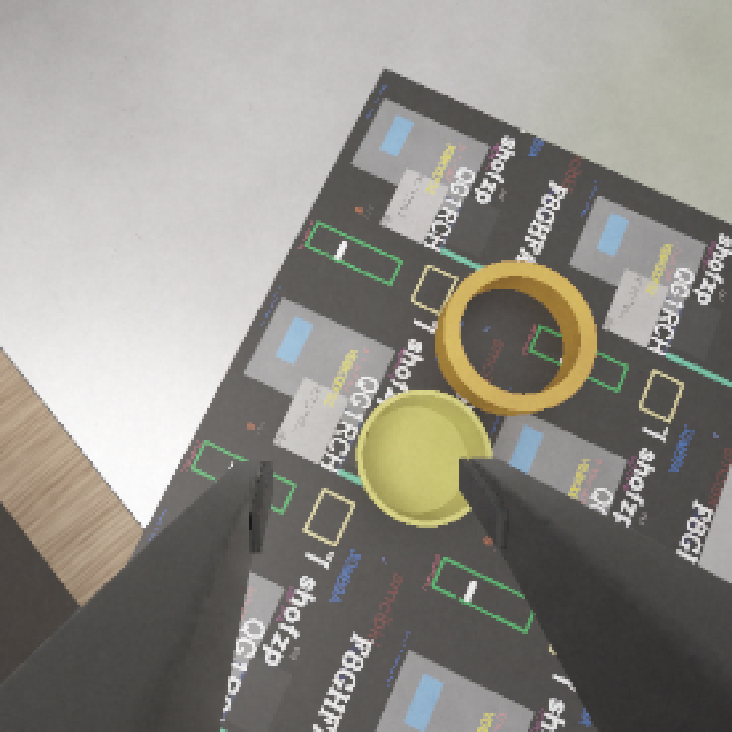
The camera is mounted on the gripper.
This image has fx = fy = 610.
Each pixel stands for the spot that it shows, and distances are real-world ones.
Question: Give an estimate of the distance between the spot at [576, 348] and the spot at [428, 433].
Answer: About 11 centimetres.

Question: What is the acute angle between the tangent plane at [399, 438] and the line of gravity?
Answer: About 90°.

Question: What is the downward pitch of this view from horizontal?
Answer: About 76°.

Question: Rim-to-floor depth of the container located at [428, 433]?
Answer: About 3 centimetres.

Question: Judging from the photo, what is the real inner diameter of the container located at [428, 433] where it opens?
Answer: About 7 centimetres.

